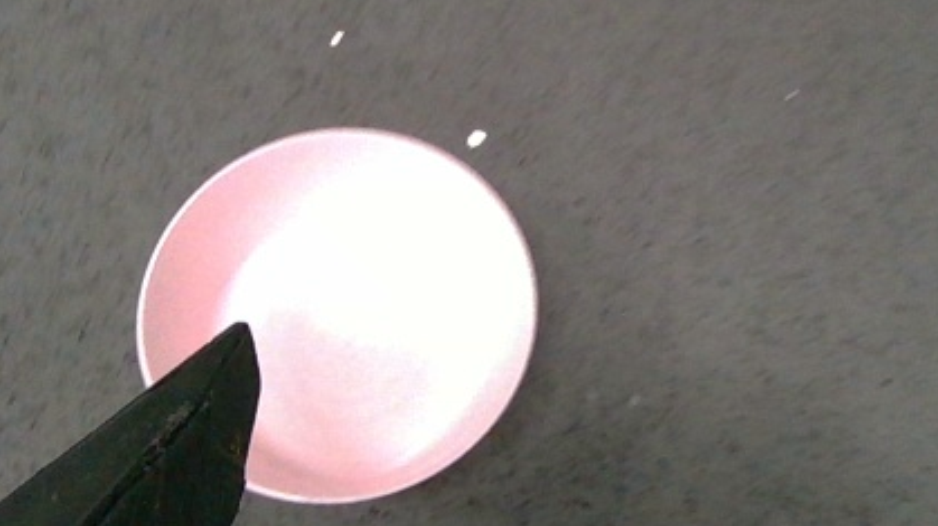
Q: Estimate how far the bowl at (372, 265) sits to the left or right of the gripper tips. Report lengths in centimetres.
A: left by 6.9
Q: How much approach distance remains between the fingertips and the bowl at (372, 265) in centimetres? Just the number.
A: 19.0
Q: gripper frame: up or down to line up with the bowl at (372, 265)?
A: down
